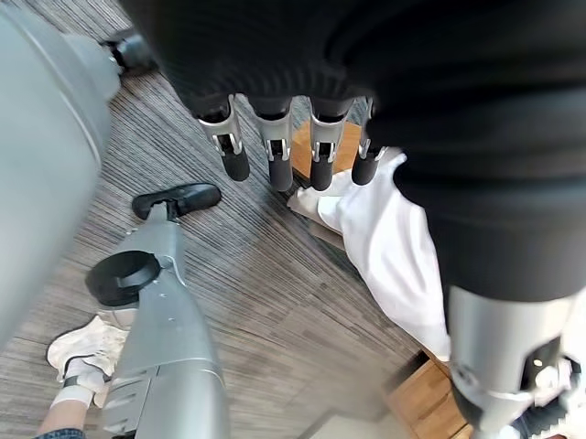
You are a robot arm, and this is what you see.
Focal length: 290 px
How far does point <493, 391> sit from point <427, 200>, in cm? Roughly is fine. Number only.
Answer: 5
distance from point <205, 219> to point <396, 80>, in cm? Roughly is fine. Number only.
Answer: 74
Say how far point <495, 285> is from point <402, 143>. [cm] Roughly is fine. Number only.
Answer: 4
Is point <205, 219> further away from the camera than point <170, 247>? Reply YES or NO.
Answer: YES
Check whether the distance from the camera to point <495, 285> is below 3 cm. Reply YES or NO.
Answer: NO
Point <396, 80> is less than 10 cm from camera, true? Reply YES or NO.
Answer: YES
